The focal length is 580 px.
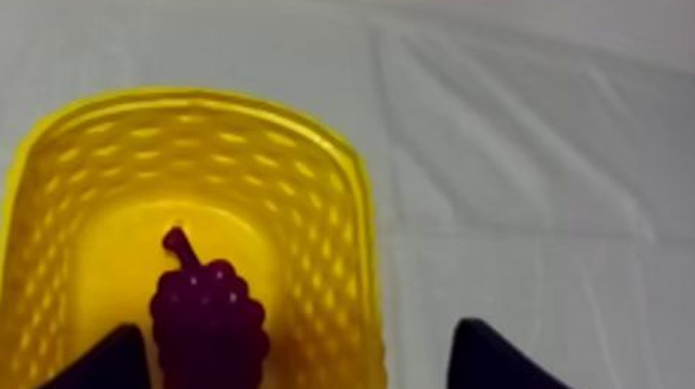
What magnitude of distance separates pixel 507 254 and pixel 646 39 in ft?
1.06

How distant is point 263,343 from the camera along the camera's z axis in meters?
0.32

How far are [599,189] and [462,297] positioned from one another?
0.584ft

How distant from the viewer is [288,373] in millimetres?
323

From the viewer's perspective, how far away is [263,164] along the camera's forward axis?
12.84 inches

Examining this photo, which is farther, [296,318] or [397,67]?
[397,67]

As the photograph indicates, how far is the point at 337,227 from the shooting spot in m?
0.31

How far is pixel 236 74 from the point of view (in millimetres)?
410

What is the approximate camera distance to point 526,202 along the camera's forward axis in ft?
1.44

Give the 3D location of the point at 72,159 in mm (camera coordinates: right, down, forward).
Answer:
(-144, -19, 278)

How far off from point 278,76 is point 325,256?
16.3cm

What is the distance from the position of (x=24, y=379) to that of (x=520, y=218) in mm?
354

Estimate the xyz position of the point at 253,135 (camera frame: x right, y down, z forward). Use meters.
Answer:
(-0.051, -0.032, 0.310)

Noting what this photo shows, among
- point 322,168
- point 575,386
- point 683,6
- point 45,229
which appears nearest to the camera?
point 45,229

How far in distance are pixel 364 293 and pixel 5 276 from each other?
167 mm

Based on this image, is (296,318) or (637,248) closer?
(296,318)

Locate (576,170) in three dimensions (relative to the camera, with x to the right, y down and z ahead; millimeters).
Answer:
(198, -22, 471)

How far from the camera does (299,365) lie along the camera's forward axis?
31.7cm

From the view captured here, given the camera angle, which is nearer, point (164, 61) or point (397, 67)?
point (164, 61)

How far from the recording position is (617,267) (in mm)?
443

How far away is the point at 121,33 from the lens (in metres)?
0.40

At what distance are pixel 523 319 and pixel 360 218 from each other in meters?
0.18

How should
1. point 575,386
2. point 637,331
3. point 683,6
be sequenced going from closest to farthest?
point 575,386
point 637,331
point 683,6
